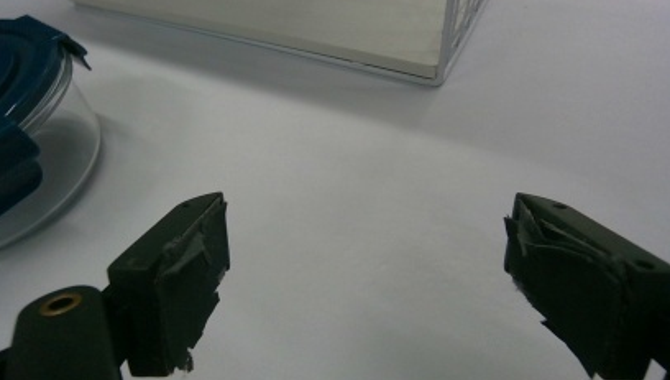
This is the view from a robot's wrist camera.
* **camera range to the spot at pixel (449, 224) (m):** 0.178
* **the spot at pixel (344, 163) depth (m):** 0.207
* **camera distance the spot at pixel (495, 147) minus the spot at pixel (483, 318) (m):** 0.051
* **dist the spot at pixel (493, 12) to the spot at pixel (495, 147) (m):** 0.140
